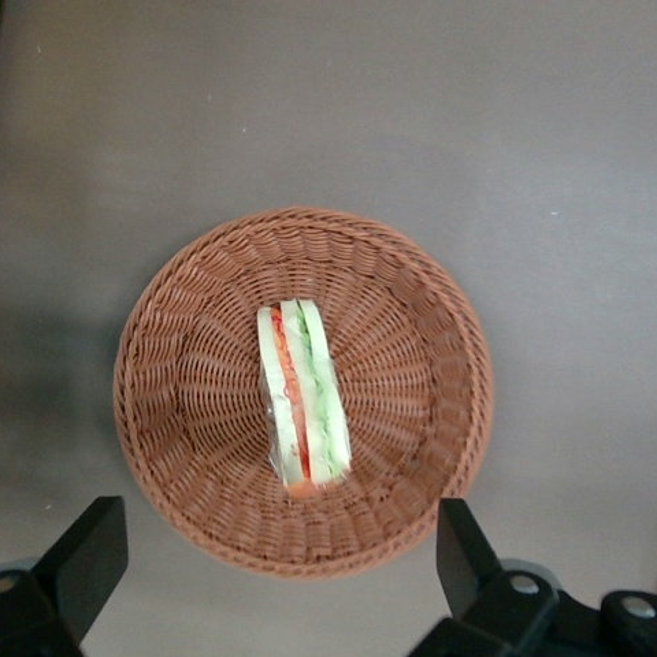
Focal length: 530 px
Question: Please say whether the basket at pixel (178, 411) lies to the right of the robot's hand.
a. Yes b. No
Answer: b

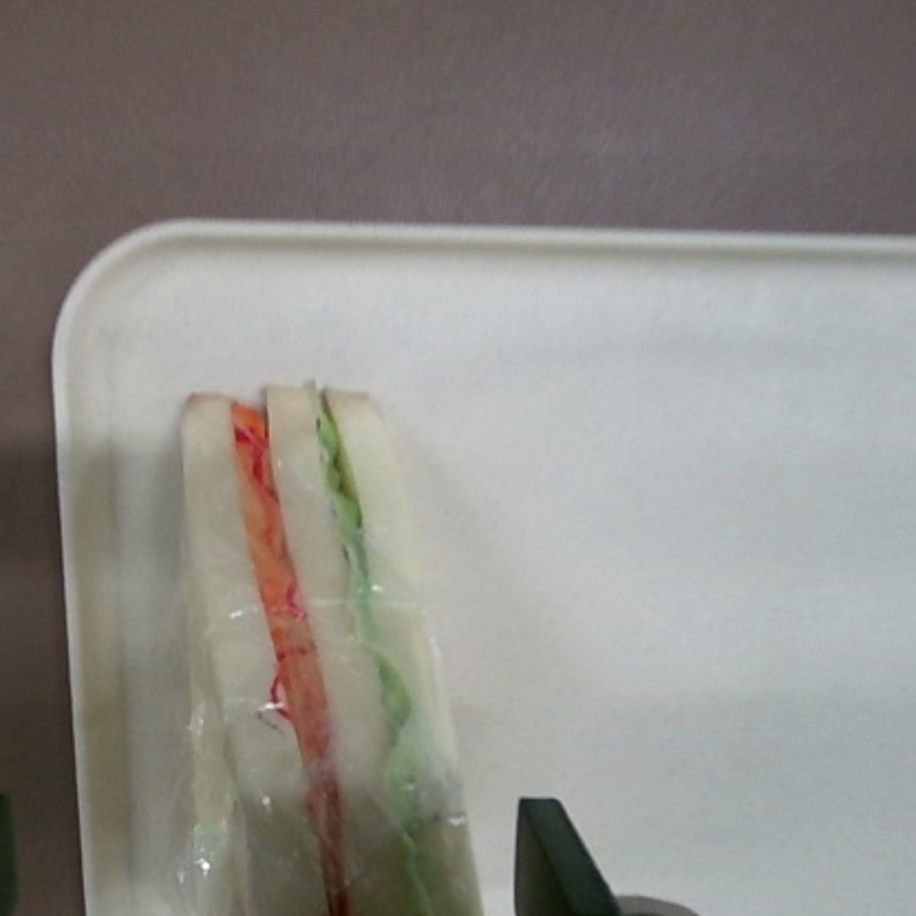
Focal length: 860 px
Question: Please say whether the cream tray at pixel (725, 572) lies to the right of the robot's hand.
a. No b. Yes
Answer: b

